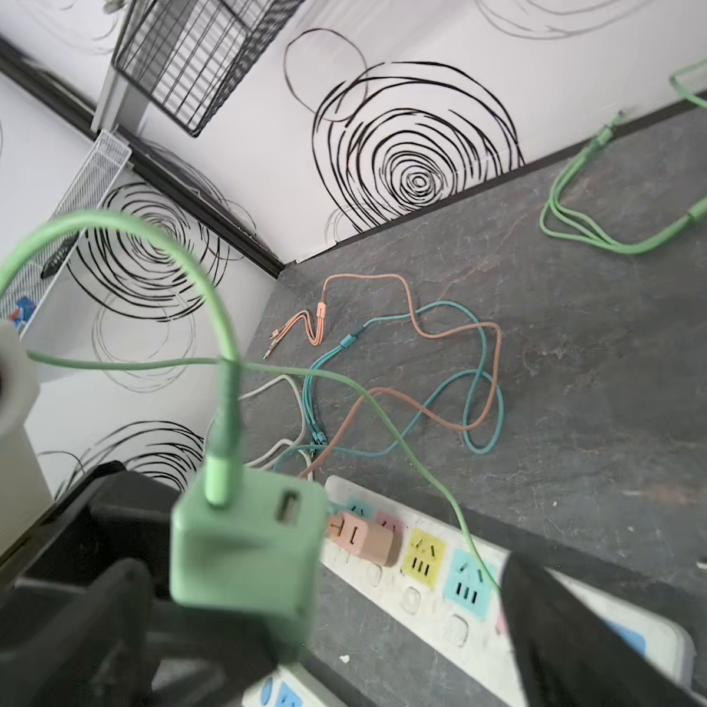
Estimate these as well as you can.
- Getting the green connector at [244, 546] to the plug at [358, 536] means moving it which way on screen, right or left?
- right
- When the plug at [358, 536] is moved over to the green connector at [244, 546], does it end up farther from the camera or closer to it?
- closer
